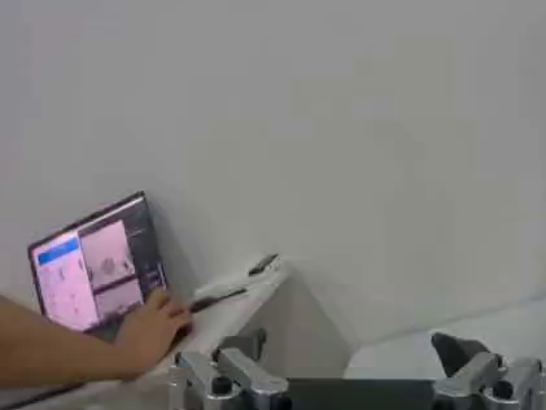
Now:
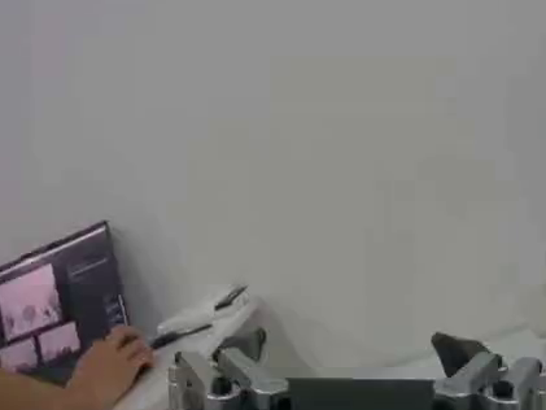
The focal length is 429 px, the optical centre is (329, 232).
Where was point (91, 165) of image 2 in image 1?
[127, 137]
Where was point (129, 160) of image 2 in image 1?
[162, 131]
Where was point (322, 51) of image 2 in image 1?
[350, 14]
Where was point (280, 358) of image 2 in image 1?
[312, 322]
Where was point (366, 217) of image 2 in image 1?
[395, 183]
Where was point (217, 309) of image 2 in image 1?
[250, 275]
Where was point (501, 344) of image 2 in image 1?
[531, 309]
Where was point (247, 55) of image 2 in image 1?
[275, 21]
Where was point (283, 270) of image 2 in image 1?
[314, 237]
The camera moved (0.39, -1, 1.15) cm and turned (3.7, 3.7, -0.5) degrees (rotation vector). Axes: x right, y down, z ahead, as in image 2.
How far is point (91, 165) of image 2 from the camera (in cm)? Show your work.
In image 1: (127, 137)
Lens distortion: small
Corrected for the turn = (127, 137) rotated by (-3.7, -3.7, 0.5) degrees = (96, 161)
Shift in x = 96 - 91 = 5 px, too small to triangulate
Estimated depth ≈ 82.1 cm
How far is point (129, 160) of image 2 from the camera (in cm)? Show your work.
In image 1: (162, 131)
Lens distortion: small
Corrected for the turn = (162, 131) rotated by (-3.7, -3.7, 0.5) degrees = (133, 156)
Shift in x = 133 - 129 = 4 px, too small to triangulate
Estimated depth ≈ 80.4 cm
